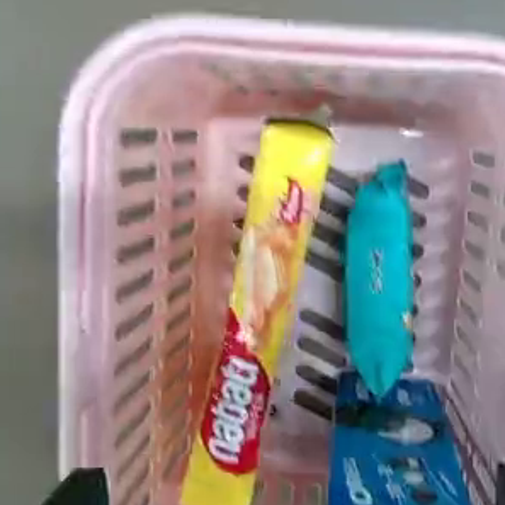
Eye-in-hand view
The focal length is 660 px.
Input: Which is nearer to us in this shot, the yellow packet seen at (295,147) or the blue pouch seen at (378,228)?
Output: the yellow packet
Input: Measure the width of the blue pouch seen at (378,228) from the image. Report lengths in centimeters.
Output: 3.6 centimeters
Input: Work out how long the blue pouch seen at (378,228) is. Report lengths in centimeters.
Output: 12.9 centimeters
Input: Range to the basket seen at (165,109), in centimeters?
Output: 30.6 centimeters
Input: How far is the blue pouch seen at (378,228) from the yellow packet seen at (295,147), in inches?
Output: 2.9 inches
